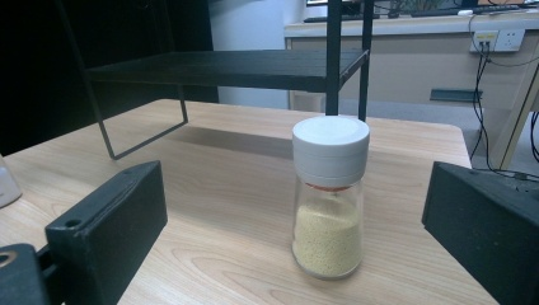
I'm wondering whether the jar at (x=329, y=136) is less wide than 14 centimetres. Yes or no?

Yes.

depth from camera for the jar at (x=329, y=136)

Approx. 21 centimetres.

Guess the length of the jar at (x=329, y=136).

Approx. 15 centimetres.

